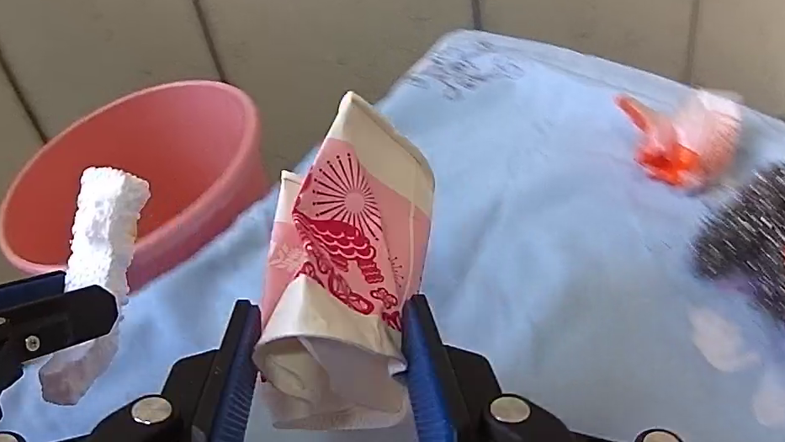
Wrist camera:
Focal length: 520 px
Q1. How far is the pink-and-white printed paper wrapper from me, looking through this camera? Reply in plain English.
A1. Estimated at 12.9 centimetres.

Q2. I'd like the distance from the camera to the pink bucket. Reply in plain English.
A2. Close to 46.5 centimetres.

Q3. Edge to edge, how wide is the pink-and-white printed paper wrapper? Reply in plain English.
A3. It measures about 3.9 centimetres.

